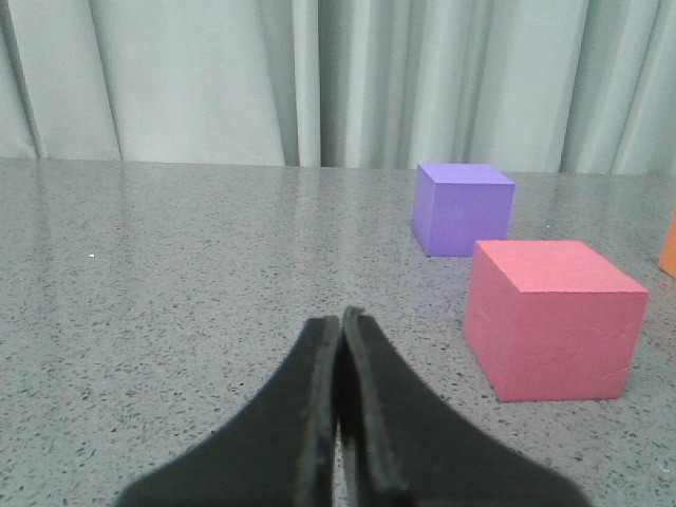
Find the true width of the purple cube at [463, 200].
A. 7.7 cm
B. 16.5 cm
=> A.
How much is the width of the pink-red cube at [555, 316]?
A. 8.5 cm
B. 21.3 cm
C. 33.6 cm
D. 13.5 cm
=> A.
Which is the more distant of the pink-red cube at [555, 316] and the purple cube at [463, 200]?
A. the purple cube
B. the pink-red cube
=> A.
